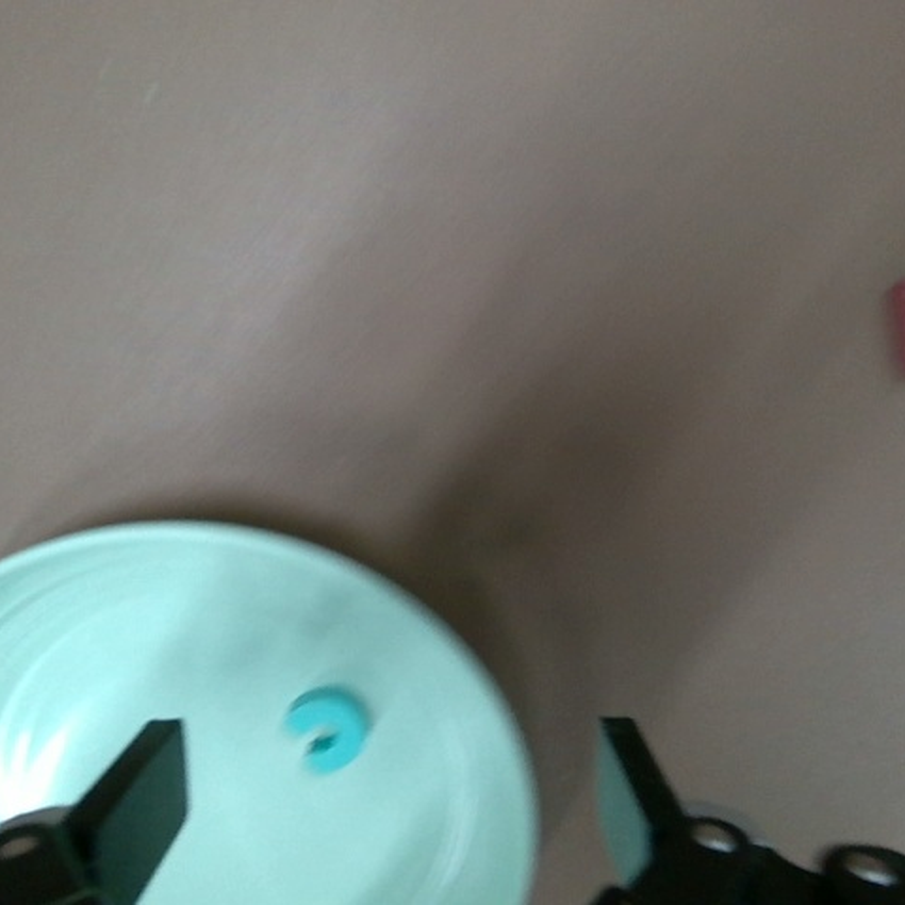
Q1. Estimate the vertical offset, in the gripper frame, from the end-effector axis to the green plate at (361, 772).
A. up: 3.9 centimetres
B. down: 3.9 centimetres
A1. B

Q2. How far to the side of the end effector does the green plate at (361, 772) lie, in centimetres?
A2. left: 1.4 centimetres

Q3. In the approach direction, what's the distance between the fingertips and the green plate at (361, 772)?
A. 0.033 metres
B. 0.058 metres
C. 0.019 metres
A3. B

